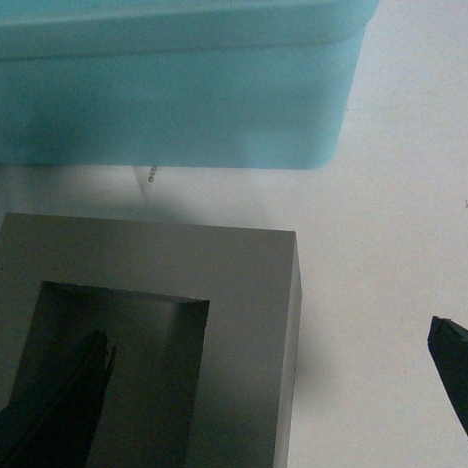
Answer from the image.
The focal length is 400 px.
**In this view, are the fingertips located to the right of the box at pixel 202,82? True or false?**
True

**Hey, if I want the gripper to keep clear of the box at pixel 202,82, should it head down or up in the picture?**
down

